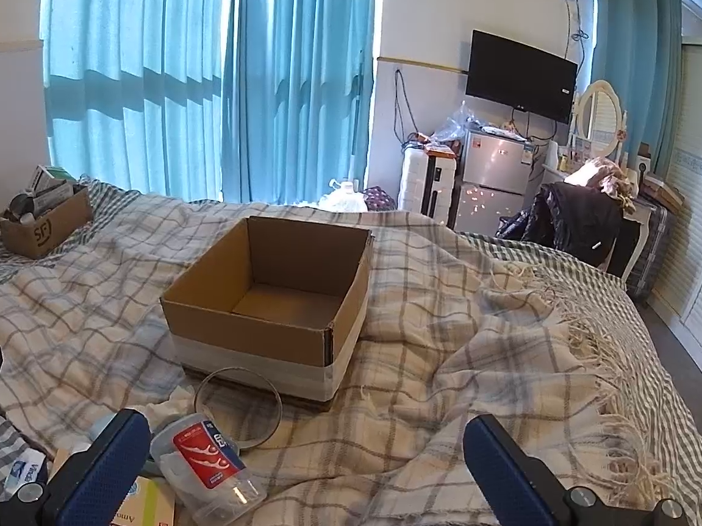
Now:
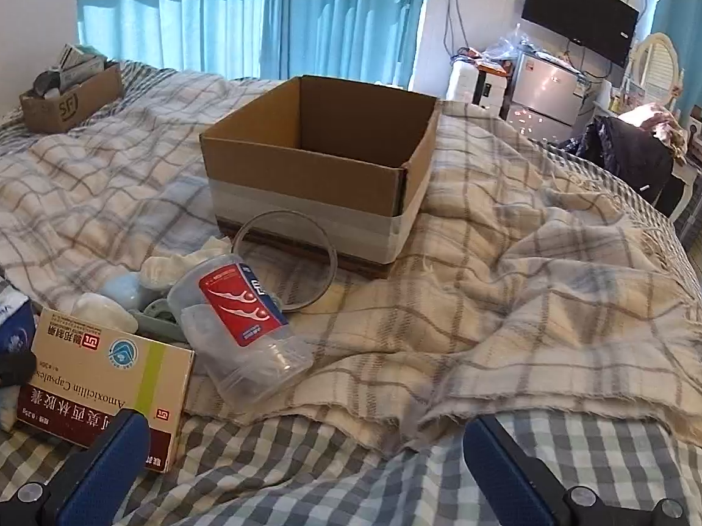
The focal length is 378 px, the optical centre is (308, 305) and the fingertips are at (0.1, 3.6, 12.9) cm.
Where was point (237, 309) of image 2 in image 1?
[204, 460]
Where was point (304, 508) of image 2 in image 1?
out of view
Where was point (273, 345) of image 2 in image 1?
[233, 486]
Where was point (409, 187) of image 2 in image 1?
[337, 339]
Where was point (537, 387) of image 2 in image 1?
[440, 507]
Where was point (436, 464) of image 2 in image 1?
out of view
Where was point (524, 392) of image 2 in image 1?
[429, 512]
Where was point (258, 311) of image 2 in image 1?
[220, 461]
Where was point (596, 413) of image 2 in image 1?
[488, 524]
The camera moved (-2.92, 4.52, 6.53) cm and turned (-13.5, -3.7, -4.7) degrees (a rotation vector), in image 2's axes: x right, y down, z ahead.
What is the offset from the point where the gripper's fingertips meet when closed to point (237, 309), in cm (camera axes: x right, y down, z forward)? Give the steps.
Same point in image 1: (204, 460)
Lens distortion: too large to triangulate
Depth ≈ 21.7 cm
Right of the camera = (x − centre x) × depth / focal length = (237 − 308) × 21.7 / 378 = -4.1 cm
Down from the camera = (y − centre y) × depth / focal length = (309 − 305) × 21.7 / 378 = 0.2 cm
From the fingertips = (right, down, depth) − fingertips = (-4.1, 0.2, 21.7) − (0.1, 3.6, 12.9) = (-4.2, -3.4, 8.8) cm
Would closing now pinch that exact spot? no
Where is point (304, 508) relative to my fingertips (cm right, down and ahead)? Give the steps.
Same point in image 1: out of view, so can't triangulate
Depth ≈ 15.4 cm
Right of the camera ≈ -0.2 cm
Down from the camera ≈ 9.3 cm
From the fingertips = (right, down, depth) − fingertips = (-0.2, 9.3, 15.4) − (0.1, 3.6, 12.9) = (-0.3, 5.7, 2.5) cm
Would closing now pinch that exact spot? no
